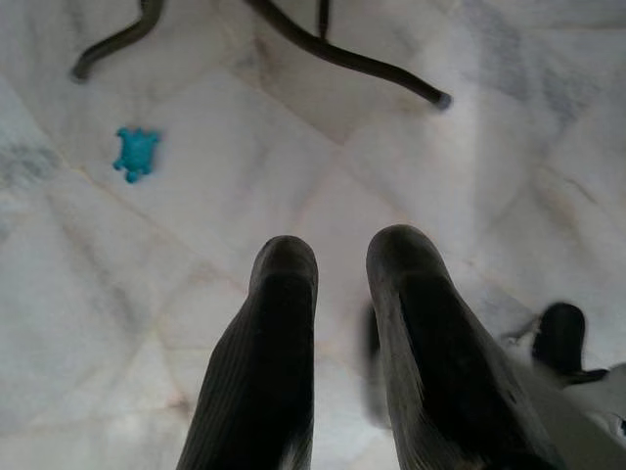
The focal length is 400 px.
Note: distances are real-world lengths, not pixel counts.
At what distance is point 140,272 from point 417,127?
20.25 inches

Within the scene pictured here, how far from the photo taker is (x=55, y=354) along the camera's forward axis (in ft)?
2.155

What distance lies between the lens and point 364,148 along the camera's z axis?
66.0 centimetres

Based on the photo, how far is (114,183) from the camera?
663mm

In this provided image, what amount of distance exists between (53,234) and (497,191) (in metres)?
0.739

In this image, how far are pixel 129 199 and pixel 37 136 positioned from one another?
0.194m

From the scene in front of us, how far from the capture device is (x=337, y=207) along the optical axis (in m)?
0.657

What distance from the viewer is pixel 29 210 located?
2.191 feet

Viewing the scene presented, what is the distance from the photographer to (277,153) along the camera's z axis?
660mm

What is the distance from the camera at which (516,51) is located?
66.7cm

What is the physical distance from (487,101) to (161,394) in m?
0.720

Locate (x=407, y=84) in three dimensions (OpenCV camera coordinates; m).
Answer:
(0.139, -0.229, 0.607)

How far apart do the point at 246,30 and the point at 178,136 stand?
0.212 m

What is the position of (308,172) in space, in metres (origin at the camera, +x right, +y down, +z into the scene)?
(-0.012, -0.102, 0.659)

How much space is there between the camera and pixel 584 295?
0.643m

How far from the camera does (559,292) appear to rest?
0.645m

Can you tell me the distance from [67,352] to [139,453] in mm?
204

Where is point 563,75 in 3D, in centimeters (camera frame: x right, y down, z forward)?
(41.5, -26.6, 66.5)
